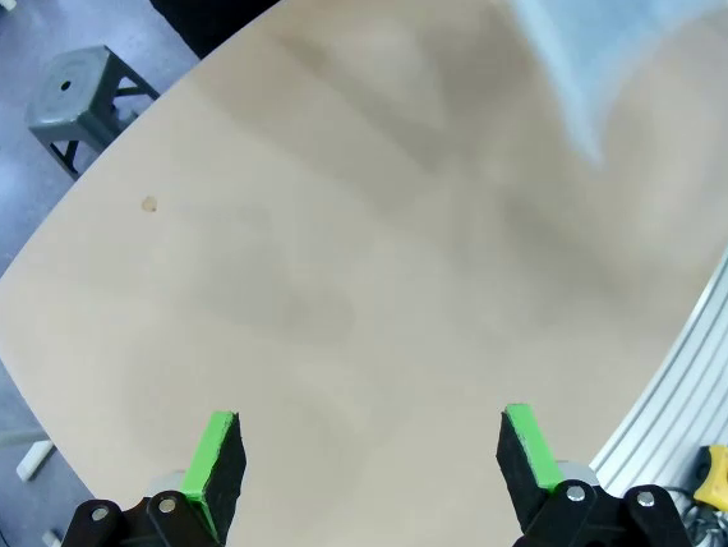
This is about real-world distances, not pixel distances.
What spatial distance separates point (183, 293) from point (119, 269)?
3.10 inches

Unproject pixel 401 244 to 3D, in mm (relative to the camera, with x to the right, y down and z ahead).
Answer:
(35, -27, 427)

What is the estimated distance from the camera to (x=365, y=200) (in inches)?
17.20

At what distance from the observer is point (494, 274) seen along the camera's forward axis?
421mm

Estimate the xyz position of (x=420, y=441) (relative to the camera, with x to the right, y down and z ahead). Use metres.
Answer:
(0.050, 0.147, 0.387)

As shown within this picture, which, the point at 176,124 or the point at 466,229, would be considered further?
the point at 176,124

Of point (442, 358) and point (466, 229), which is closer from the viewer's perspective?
point (442, 358)

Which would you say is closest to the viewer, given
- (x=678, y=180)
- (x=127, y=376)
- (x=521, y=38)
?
(x=127, y=376)

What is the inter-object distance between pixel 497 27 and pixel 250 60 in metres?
0.291

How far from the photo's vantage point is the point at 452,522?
370mm

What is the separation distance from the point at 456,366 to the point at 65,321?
1.294 ft

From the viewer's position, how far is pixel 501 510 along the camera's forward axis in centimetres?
37.1

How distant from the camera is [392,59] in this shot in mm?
474

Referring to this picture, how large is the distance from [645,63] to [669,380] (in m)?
0.424

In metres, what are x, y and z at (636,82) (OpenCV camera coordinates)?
(0.336, -0.241, 0.474)

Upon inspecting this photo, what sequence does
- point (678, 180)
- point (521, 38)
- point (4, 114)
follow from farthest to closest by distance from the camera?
point (4, 114) > point (521, 38) > point (678, 180)

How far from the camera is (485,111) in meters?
0.459

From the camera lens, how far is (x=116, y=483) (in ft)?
1.232

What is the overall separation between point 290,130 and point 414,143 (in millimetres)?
126

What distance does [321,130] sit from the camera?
1.489ft

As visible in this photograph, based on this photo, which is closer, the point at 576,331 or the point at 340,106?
the point at 576,331

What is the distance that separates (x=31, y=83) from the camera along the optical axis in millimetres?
1479

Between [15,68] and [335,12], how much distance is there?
1932mm
